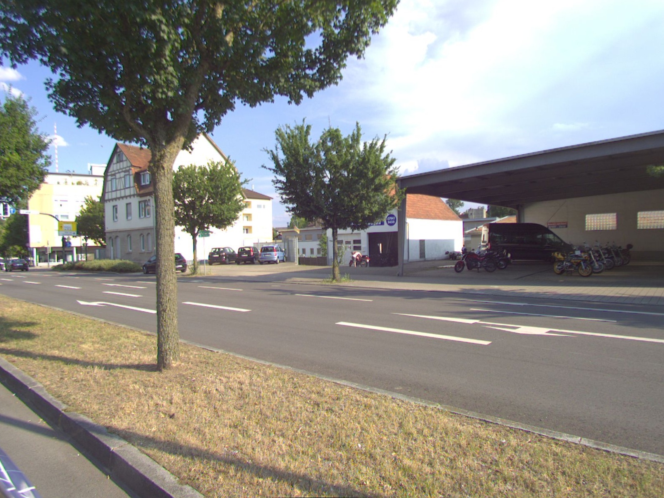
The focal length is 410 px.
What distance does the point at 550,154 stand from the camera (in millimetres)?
16554

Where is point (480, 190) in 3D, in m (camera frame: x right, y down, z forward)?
(9.42, -3.61, 26.67)

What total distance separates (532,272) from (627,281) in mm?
6065

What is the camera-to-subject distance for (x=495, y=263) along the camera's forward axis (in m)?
21.3

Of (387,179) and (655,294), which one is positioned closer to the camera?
(655,294)

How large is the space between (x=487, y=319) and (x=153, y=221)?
23.0ft

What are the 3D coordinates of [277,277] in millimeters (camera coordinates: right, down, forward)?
(-3191, 1587, 24002)

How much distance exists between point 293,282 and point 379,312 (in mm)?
10693

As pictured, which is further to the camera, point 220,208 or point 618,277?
point 220,208

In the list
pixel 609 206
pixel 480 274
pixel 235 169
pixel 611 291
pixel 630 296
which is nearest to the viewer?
pixel 630 296

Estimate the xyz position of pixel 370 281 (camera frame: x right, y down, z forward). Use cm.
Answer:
(178, 147, 1951)

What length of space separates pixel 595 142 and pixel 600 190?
1623 cm

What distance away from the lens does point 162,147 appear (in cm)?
421

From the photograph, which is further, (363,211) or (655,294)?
(363,211)

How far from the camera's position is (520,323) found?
8.36 metres

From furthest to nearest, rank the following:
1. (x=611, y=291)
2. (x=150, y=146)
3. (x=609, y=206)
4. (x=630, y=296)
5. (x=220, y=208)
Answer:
1. (x=609, y=206)
2. (x=220, y=208)
3. (x=611, y=291)
4. (x=630, y=296)
5. (x=150, y=146)

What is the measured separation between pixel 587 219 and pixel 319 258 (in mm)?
38345

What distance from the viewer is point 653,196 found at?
2996 centimetres

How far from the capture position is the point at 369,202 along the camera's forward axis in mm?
19474

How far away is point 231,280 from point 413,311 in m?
15.1

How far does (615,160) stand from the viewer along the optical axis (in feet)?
60.8

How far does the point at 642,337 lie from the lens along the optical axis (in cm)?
681

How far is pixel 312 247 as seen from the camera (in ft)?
214
